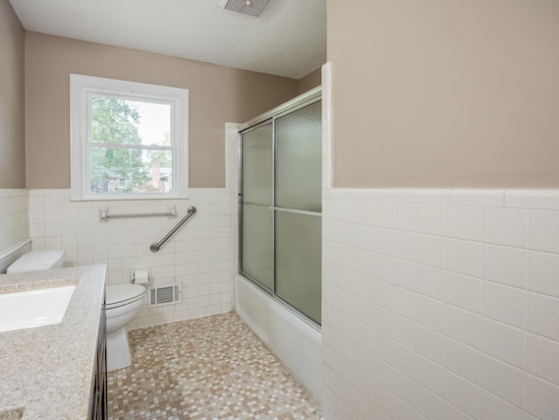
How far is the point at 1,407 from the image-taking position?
483mm

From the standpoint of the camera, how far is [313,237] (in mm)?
1867

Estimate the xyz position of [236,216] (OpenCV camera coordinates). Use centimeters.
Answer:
(-42, 7, 296)

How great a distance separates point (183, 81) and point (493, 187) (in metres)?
2.55

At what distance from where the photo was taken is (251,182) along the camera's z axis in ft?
8.92

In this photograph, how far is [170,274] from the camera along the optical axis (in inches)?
106

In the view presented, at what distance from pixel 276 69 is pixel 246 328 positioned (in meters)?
2.39

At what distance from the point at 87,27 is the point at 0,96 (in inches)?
32.7

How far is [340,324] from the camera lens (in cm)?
148

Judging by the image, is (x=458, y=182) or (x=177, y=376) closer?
(x=458, y=182)

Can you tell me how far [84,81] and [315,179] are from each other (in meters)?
1.98

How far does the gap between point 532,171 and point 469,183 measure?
0.52 feet

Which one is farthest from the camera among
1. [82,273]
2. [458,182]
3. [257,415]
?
[257,415]

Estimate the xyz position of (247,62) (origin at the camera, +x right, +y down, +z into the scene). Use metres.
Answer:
(-0.30, -1.34, 2.81)

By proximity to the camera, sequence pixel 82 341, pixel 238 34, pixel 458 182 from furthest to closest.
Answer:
pixel 238 34 > pixel 458 182 > pixel 82 341

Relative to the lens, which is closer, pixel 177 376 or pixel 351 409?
pixel 351 409

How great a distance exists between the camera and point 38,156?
223cm

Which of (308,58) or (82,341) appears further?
(308,58)

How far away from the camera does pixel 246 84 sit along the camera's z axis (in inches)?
117

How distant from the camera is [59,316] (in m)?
1.04

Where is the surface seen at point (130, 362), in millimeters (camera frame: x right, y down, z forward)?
(-999, 1016, 2026)

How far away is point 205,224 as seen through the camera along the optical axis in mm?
2826

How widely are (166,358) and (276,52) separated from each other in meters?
2.53
